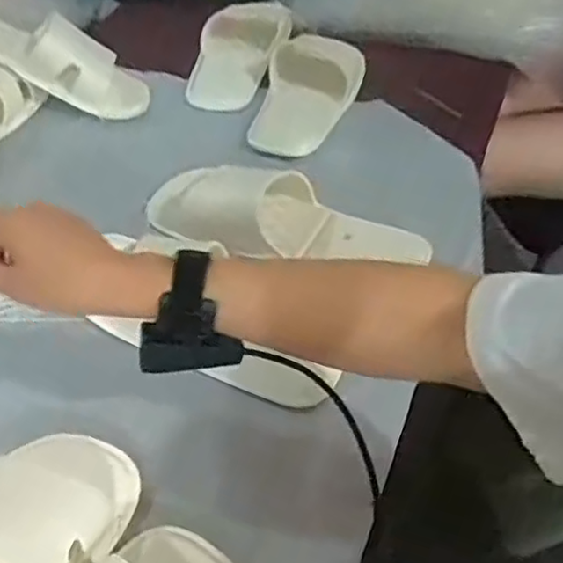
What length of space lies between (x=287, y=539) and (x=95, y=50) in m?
0.688

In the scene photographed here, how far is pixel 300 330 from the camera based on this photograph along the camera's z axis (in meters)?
0.422

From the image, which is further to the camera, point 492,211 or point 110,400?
point 492,211

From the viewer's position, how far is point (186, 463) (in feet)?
1.745

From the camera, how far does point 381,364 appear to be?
1.420ft

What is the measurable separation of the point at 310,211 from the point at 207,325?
1.047 ft

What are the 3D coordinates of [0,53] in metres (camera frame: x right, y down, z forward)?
(-0.340, -0.268, 0.842)

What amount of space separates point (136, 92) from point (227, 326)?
54.1 centimetres

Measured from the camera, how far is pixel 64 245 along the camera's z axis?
1.365ft

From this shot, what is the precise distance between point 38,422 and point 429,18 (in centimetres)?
74.3

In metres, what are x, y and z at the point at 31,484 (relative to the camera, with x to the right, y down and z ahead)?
(-0.169, 0.136, 0.429)

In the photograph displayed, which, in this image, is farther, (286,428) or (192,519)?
(286,428)

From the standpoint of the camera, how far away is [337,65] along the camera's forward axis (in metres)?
0.928

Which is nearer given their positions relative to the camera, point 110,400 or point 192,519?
point 192,519

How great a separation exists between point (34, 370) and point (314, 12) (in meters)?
0.834

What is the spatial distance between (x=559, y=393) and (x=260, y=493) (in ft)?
0.819

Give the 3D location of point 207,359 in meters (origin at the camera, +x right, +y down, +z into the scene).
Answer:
(-0.052, 0.054, 0.465)

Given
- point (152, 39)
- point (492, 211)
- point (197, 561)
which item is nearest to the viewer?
point (197, 561)

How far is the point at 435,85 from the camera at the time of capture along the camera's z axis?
1.073 metres

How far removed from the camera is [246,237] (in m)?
0.673

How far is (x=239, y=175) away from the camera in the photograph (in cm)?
71.6

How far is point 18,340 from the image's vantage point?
1.813 ft

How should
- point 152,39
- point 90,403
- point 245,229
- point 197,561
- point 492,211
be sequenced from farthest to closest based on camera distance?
point 492,211, point 152,39, point 245,229, point 90,403, point 197,561
